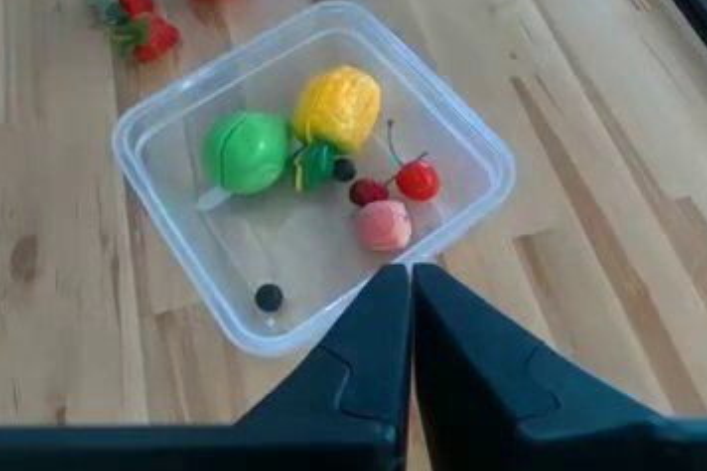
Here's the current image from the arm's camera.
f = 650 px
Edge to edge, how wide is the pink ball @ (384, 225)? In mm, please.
31 millimetres
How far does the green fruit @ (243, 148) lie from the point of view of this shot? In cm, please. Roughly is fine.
38 centimetres
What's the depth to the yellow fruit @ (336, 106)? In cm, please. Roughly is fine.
39 centimetres
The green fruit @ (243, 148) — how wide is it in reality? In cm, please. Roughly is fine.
5 centimetres
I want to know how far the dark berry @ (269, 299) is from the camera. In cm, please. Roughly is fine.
37 centimetres
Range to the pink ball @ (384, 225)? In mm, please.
374 millimetres
